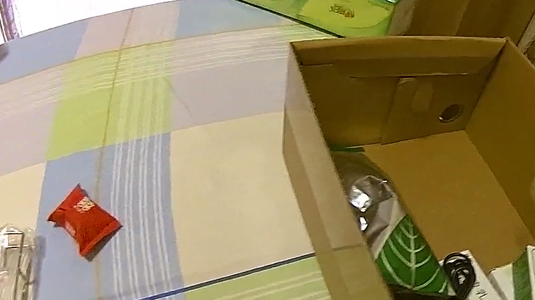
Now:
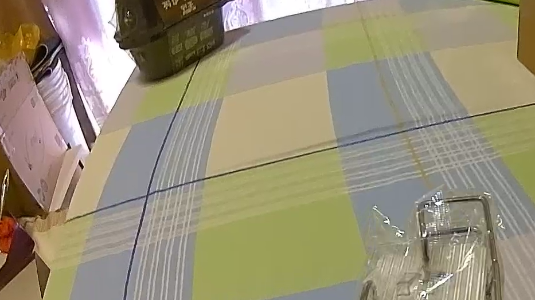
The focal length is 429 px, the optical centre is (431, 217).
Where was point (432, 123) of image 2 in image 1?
[136, 299]
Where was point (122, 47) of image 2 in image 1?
out of view
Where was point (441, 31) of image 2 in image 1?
[203, 84]
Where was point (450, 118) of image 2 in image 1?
[160, 292]
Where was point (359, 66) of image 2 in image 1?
[80, 157]
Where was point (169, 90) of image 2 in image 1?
out of view
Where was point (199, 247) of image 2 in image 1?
out of view
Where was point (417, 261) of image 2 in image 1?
out of view
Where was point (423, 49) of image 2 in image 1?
[164, 126]
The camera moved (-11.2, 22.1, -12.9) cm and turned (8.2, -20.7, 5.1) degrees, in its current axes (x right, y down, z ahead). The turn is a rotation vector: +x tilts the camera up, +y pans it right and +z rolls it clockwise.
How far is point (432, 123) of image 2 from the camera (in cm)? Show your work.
Match in image 1: (136, 299)
Lens distortion: too large to triangulate
Estimated depth ≈ 44.2 cm
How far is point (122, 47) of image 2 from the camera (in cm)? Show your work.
Match in image 1: out of view, so can't triangulate
Estimated depth ≈ 49.1 cm
